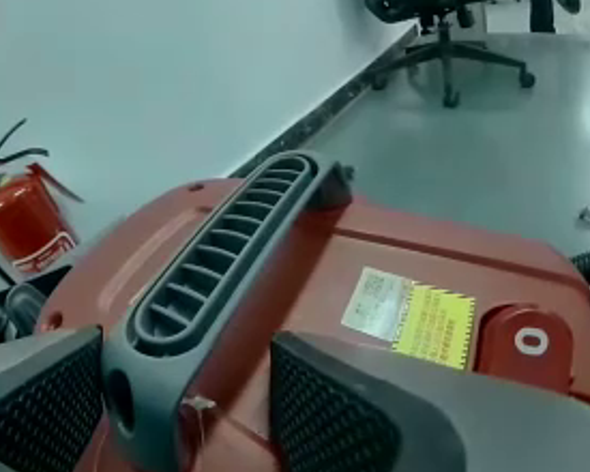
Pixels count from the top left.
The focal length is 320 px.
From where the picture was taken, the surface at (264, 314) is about 13.8 centimeters away.
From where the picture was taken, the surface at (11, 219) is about 36.7 centimeters away.
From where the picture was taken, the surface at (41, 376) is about 6.8 centimeters away.
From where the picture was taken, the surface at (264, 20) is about 85.4 centimeters away.
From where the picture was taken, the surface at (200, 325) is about 9.8 centimeters away.
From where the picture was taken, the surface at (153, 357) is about 9.3 centimeters away.
